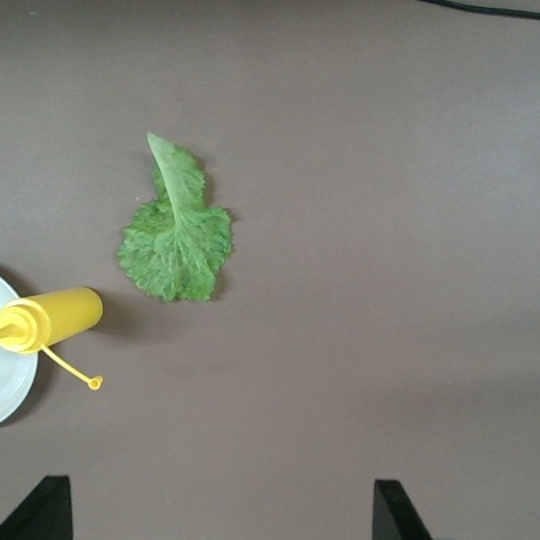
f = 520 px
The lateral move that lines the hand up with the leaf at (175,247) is 7.5 cm left.
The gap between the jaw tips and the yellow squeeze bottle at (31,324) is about 31.2 cm.
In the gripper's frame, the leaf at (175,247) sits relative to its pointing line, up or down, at 7.4 cm up.
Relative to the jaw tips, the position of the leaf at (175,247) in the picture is higher.
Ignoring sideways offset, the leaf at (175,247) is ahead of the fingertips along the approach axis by 38.9 cm.
